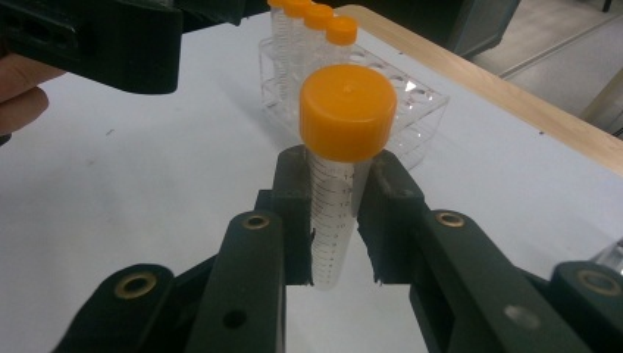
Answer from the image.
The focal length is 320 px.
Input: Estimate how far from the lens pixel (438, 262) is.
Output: 2.6 in.
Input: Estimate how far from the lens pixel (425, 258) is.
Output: 3.0 in.
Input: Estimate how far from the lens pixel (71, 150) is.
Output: 11.2 in.
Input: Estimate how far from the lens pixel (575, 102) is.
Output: 63.5 in.
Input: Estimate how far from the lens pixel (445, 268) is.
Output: 2.5 in.
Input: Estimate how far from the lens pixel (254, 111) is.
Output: 13.3 in.
